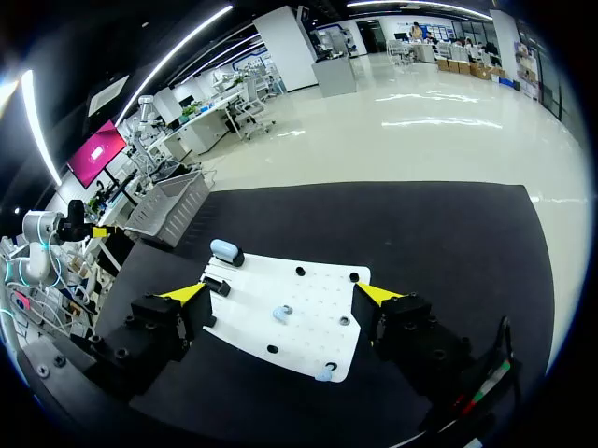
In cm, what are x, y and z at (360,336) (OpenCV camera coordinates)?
(8.8, 14.5, 19.8)

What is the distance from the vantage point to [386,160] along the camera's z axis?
4.982 ft

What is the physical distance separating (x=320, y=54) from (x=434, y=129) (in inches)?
144.60

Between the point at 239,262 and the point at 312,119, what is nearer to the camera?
the point at 239,262

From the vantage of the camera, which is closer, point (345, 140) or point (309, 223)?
point (309, 223)

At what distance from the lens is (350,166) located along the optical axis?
5.375ft

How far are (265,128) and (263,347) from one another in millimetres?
3371

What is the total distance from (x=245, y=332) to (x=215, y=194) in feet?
1.383

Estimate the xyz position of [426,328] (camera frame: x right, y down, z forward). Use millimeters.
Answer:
(55, 44, 55)

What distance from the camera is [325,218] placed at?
345mm

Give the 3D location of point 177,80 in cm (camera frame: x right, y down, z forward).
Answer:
(-343.7, -430.4, 435.0)

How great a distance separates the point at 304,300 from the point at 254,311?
7.8 centimetres

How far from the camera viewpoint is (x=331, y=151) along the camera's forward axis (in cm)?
192.2

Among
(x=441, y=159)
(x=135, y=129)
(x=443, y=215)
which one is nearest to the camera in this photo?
(x=443, y=215)

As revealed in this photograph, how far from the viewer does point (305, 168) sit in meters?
1.892

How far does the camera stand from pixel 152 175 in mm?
2335

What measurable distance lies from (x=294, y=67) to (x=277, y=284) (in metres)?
5.215

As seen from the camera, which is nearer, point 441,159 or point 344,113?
point 441,159

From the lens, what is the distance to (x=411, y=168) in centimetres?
133.1

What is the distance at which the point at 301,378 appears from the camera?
185mm

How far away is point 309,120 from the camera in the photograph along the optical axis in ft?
8.879

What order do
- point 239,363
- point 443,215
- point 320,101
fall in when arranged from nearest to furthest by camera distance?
point 239,363 < point 443,215 < point 320,101

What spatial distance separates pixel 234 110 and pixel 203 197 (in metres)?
3.370
